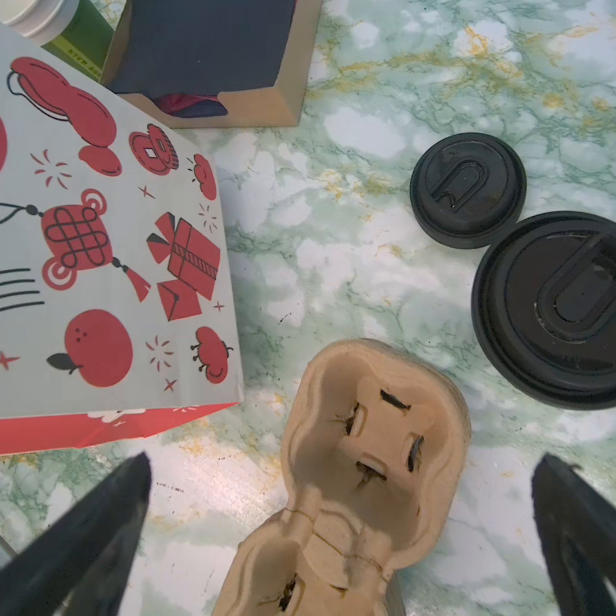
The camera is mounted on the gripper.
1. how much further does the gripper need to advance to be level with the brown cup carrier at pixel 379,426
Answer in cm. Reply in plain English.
Depth-wise, along the approach, the brown cup carrier at pixel 379,426 lies in front of the fingers by 13 centimeters.
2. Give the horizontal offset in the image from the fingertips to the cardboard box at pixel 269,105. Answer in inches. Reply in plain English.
In the left-right direction, the cardboard box at pixel 269,105 is displaced from the claw by 2 inches to the left.
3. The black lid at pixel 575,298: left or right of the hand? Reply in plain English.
Relative to my fingers, the black lid at pixel 575,298 is on my right.
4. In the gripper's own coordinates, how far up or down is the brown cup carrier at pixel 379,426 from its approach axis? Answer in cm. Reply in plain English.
For the arm to point straight at the brown cup carrier at pixel 379,426, its up/down shift in the tool frame is 13 centimeters down.
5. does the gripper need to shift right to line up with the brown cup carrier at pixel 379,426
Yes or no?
yes
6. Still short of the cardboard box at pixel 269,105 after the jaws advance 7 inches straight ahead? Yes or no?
yes
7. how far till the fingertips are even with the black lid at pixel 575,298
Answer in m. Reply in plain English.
The forward offset of the black lid at pixel 575,298 from the gripper's fingertips along the gripper's axis is 0.09 meters.
